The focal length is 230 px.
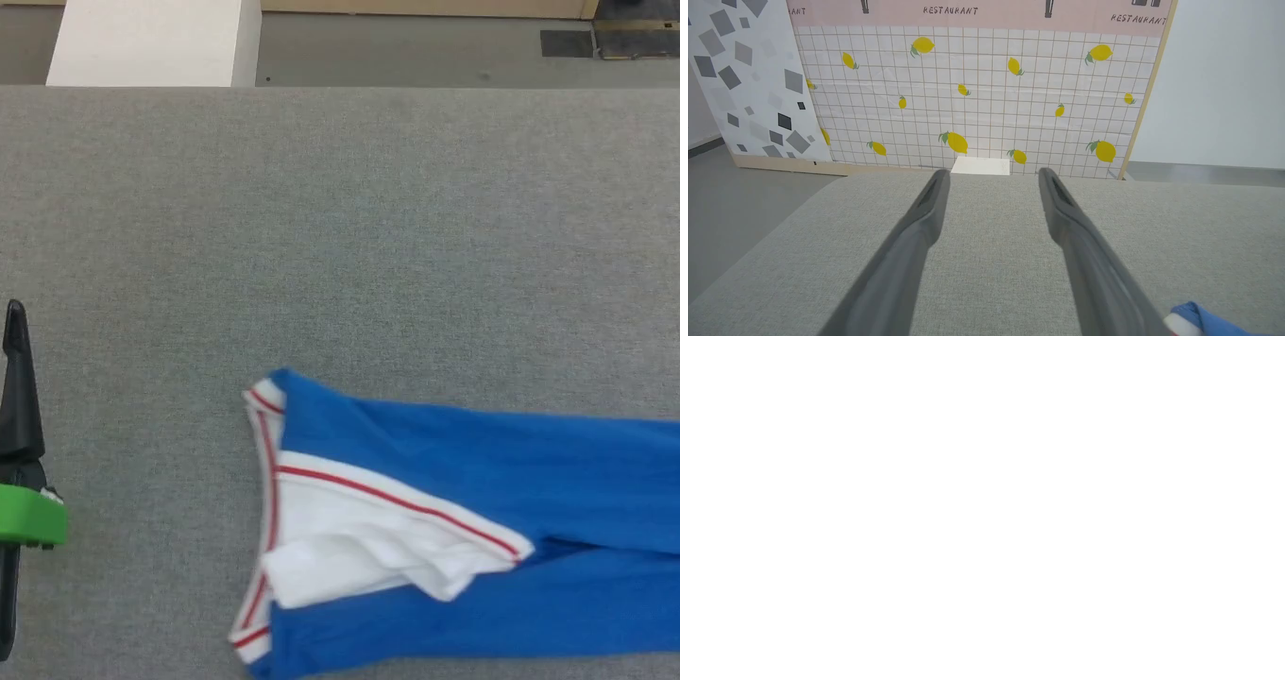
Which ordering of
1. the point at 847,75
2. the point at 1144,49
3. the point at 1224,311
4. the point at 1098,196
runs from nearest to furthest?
the point at 1224,311 < the point at 1098,196 < the point at 1144,49 < the point at 847,75

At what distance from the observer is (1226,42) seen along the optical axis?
2.789 feet

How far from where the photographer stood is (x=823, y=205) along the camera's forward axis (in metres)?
0.365

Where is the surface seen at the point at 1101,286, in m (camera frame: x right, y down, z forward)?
(0.035, 0.038, 0.068)

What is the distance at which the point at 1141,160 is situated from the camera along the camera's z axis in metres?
1.110

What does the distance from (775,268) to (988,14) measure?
802 millimetres

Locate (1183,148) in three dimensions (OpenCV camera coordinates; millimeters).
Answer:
(956, -56, 1064)

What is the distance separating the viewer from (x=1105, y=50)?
0.749 meters

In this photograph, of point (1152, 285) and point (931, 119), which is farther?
point (931, 119)

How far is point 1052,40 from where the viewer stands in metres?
0.748

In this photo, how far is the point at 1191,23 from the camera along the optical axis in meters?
0.834

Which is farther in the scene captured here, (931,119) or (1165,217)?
(931,119)

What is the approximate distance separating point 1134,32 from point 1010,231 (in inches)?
31.33

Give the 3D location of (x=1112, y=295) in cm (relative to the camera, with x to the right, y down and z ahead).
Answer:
(3.7, 3.9, 6.4)

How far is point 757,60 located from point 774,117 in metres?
0.238

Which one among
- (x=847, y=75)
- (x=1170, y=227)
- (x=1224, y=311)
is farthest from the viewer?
(x=847, y=75)

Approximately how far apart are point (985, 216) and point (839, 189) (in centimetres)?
27.6

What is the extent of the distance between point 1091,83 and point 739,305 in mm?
950

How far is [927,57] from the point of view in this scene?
2.625ft

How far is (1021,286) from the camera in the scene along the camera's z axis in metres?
0.227

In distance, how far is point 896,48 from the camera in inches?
31.32

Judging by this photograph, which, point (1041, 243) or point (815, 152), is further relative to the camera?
point (815, 152)

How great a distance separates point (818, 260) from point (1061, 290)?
0.273m
